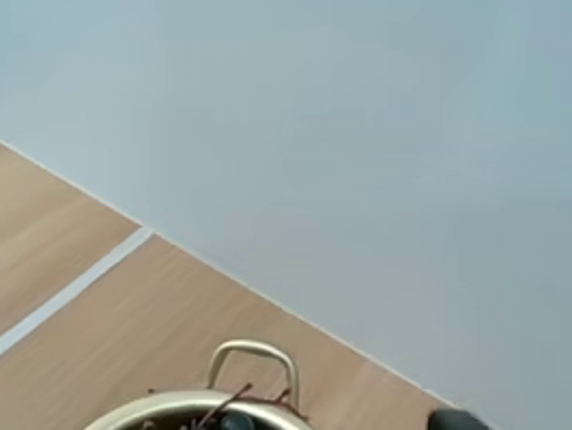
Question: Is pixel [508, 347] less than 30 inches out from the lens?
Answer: Yes

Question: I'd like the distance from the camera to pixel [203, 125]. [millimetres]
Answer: It's about 557 millimetres away.

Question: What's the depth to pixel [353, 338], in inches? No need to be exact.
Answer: It's about 23 inches away.

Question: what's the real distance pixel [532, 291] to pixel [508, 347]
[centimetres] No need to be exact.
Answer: Around 5 centimetres, point to point.

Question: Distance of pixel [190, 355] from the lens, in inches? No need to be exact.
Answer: I'd say 22 inches.

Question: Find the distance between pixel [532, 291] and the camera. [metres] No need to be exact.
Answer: Around 0.46 metres.

